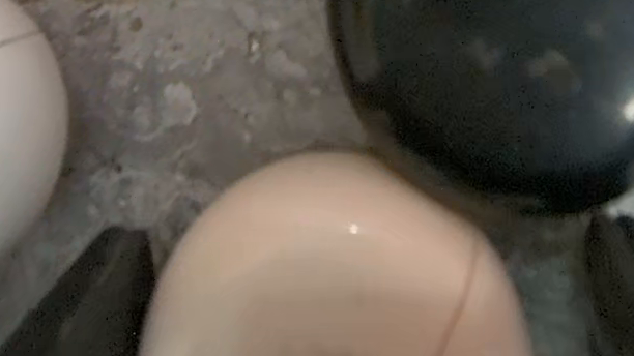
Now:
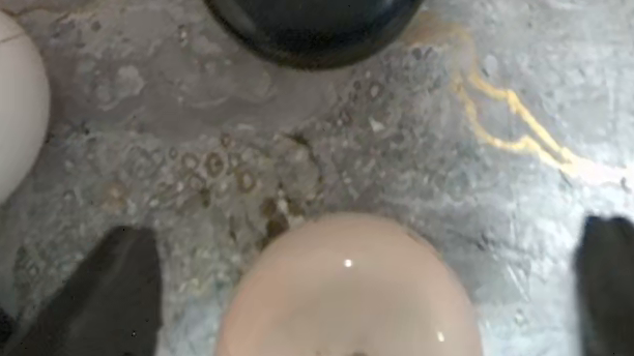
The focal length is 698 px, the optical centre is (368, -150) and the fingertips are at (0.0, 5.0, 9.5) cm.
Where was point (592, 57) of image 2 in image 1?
out of view
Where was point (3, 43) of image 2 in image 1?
[2, 47]
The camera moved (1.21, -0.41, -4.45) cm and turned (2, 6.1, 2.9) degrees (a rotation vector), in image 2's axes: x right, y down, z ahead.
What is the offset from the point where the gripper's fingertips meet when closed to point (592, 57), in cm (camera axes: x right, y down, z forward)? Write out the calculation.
Same point in image 1: out of view, so can't triangulate
Depth ≈ 14.3 cm
Right of the camera ≈ 4.6 cm
Down from the camera ≈ 4.0 cm
Offset = (right, down, depth) − fingertips = (4.6, 4.0, 14.3) − (0.0, 5.0, 9.5) = (4.6, -1.0, 4.8) cm
Is that point where the fingertips would close? no
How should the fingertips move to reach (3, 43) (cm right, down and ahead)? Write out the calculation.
Same point in image 1: (2, 47)
Lens distortion: small
Without the rotation = (2, 47) rotated by (-2, -6.1, -2.9) degrees = (-92, 109)
Disparity in x = -92 − 3 = -95 px
Pixels from centre = -92 − 368 = -460 px
Depth = (focal length × move right − pixels from centre × move ahead) ÷ disparity = (698 × 1.21 − (-460) × (-4.45)) ÷ (-95) = (844.58 − 2047) ÷ (-95) = -1202.42 ÷ (-95) = 12.7 cm
Right of the camera ≈ -6.7 cm
Down from the camera ≈ 3.3 cm
Offset = (right, down, depth) − fingertips = (-6.7, 3.3, 12.7) − (0.0, 5.0, 9.5) = (-6.7, -1.7, 3.2) cm
Is that point where the fingertips would close? no
